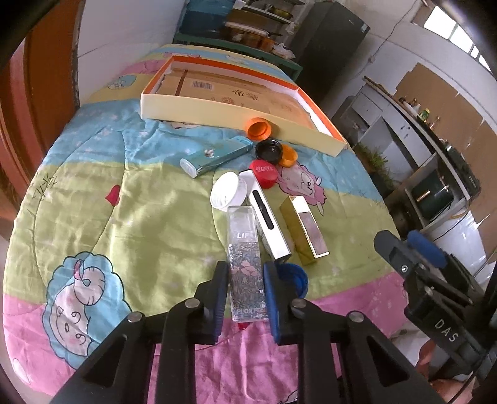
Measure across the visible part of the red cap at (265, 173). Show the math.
Physical size ≈ 3.0 cm
Edge pixels: (257, 159), (273, 185)
Size in pixels = √((273 - 257)² + (185 - 159)²) = 31 px
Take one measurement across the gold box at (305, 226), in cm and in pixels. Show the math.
Physical size ≈ 2.4 cm
Edge pixels: (290, 233), (316, 222)
Size in pixels = √((316 - 290)² + (233 - 222)²) = 28 px
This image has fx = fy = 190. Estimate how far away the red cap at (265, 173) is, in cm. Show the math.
Depth = focal length × physical size / size in pixels = 190 × 3.0 / 31 = 18.4 cm
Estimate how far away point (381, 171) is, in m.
1.11
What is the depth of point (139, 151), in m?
0.15
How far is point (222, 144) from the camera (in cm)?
18.0
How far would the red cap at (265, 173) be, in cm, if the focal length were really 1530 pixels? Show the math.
Depth = focal length × physical size / size in pixels = 1530 × 3.0 / 31 = 148.1 cm
